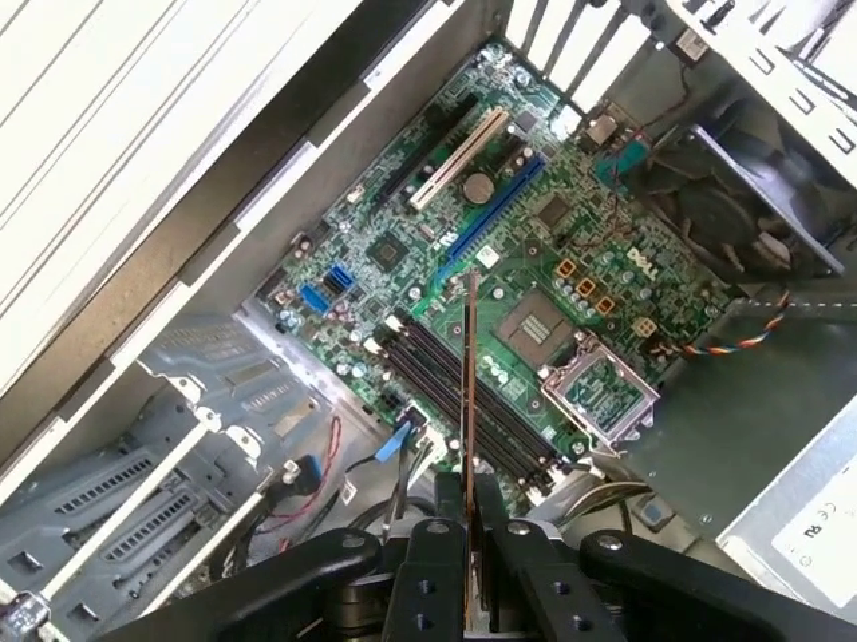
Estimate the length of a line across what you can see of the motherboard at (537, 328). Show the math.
Physical span ≈ 24.8 cm
Edge pixels: (369, 165), (636, 424)
Apparent span = √((636 − 369)² + (424 − 165)²) = 372 px
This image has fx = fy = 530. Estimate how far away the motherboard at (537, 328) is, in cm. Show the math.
Depth = focal length × physical span / apparent span = 530 × 24.8 / 372 = 35.3 cm
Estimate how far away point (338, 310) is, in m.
0.358
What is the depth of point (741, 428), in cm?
27.2
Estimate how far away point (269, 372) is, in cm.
33.3
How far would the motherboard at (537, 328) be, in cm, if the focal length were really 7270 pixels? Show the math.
Depth = focal length × physical span / apparent span = 7270 × 24.8 / 372 = 484.7 cm
